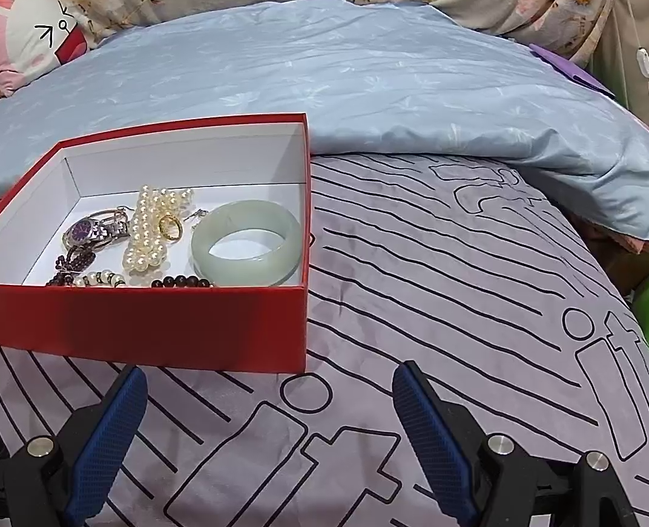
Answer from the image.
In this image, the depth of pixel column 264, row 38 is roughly 66.1 cm.
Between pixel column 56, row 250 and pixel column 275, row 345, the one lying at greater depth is pixel column 56, row 250.
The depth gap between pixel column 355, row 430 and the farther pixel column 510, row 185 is 16.6 cm.
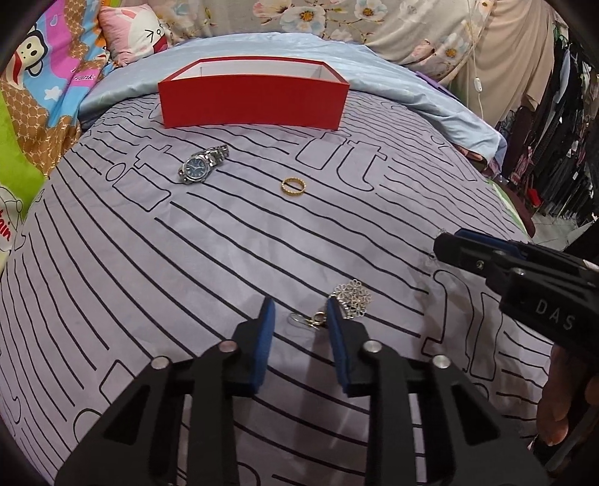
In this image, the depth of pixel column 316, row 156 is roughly 22.2 cm.
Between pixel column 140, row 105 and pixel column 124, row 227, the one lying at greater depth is pixel column 140, row 105.
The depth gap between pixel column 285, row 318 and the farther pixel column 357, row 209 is 5.9 cm.
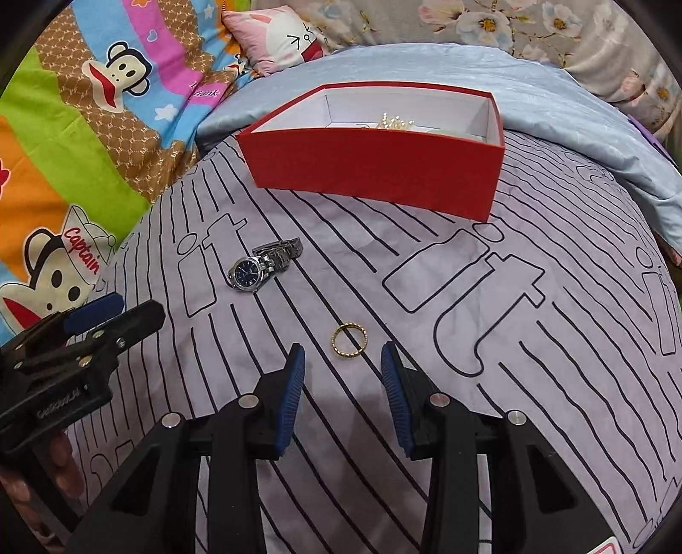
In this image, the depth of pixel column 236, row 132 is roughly 41.4 cm.
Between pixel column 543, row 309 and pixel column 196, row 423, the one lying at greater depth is pixel column 543, row 309.
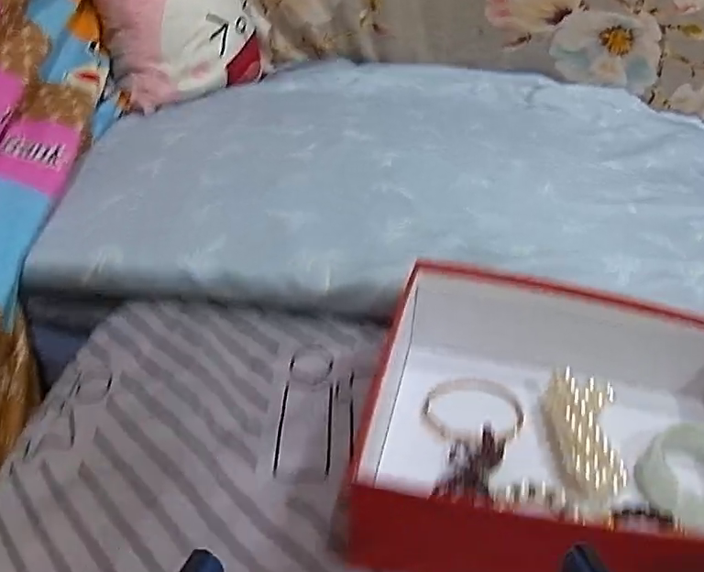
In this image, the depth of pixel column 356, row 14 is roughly 103.1 cm.
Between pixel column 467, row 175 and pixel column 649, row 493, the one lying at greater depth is pixel column 467, row 175.
